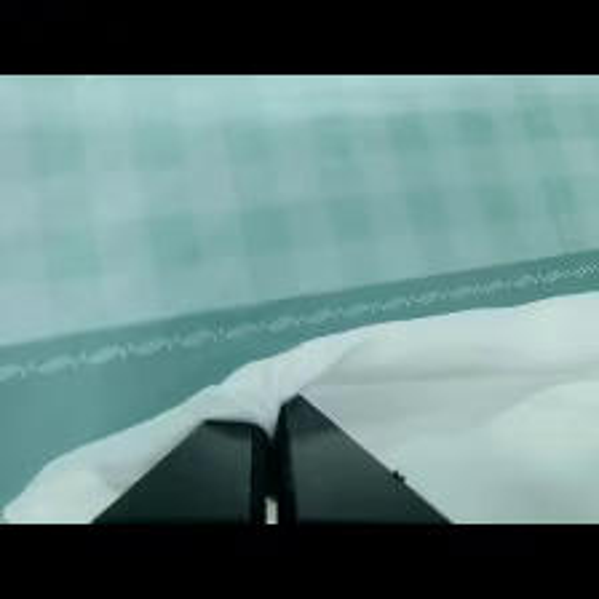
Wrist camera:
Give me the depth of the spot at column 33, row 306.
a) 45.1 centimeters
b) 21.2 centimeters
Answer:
a) 45.1 centimeters
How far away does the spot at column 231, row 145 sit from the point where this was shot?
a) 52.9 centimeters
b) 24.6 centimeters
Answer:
a) 52.9 centimeters
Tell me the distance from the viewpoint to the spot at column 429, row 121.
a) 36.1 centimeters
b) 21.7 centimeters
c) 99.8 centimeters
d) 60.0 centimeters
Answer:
d) 60.0 centimeters
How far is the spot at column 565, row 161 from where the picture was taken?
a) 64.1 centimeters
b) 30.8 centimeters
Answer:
a) 64.1 centimeters
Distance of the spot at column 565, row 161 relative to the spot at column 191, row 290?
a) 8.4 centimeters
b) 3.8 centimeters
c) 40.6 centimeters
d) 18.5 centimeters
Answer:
c) 40.6 centimeters
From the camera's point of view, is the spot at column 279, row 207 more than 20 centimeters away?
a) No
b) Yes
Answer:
b) Yes
